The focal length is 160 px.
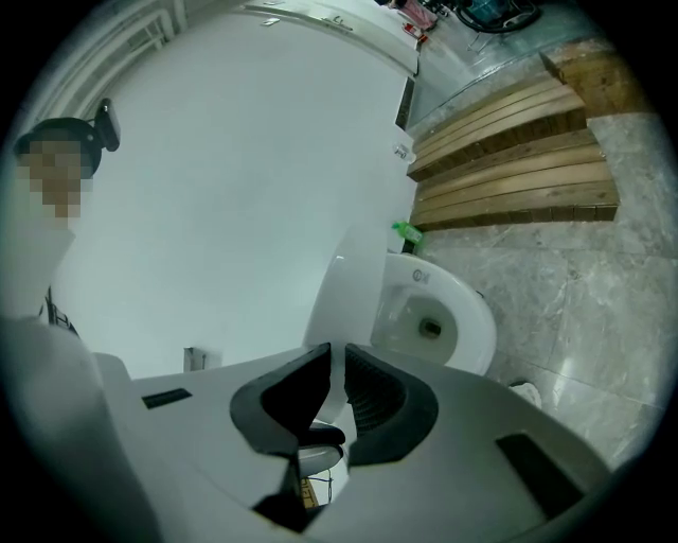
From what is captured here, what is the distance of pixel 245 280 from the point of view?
0.654 metres

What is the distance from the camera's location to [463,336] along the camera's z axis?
0.231m

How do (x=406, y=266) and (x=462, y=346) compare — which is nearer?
(x=462, y=346)

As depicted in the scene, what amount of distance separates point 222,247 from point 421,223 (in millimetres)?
1021

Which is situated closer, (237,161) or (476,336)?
(476,336)

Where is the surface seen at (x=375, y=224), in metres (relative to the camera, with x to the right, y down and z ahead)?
(0.207, -0.247, 0.859)

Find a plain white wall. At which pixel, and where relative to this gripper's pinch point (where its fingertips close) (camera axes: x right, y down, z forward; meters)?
[211,211], offset (-0.551, -0.305, 0.470)

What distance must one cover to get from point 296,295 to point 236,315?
11.55 inches

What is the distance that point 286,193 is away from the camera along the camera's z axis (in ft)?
2.248

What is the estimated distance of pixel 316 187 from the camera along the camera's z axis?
72.9 cm

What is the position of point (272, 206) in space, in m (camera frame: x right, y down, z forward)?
(-0.296, -0.283, 0.670)

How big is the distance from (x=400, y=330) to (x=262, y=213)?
0.767m

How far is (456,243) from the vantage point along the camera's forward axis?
0.706m

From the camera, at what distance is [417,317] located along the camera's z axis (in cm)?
58.0

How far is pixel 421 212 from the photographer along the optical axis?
33.98 inches

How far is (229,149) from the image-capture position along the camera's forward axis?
0.566 meters

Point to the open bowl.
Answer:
(446,313)

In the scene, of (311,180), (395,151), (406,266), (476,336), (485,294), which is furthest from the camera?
(395,151)

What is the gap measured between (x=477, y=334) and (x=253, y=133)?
3.570 ft

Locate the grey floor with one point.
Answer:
(572, 317)
